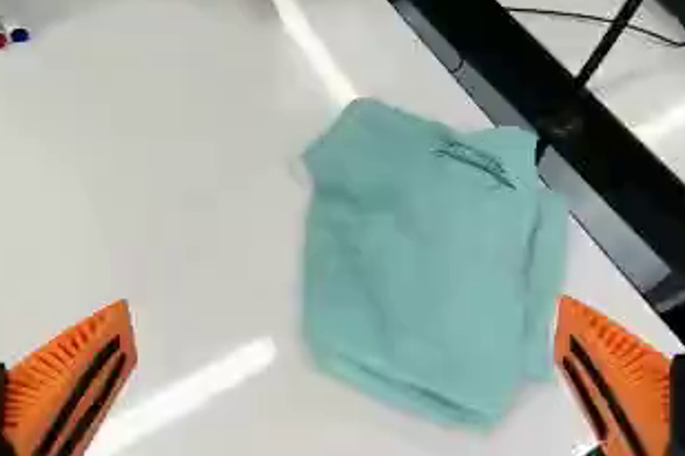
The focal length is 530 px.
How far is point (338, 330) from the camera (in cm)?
35.1
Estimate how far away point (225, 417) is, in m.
0.343
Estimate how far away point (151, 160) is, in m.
0.429
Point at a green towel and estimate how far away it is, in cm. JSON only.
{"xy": [435, 240], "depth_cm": 36.3}
